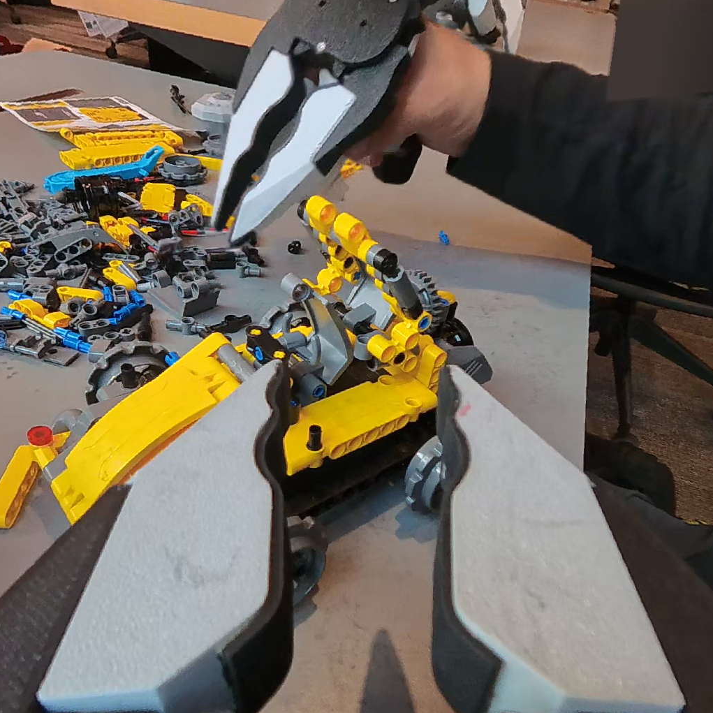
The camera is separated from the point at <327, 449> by 0.18 m.
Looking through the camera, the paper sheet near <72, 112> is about 0.62 m away.
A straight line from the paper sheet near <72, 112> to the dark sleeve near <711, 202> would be 0.59 m long.
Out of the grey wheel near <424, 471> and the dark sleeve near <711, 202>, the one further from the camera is the dark sleeve.
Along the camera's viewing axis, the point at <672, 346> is 1.47 m out.
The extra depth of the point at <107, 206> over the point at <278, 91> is 0.08 m.
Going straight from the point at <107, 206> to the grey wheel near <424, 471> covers 0.32 m.
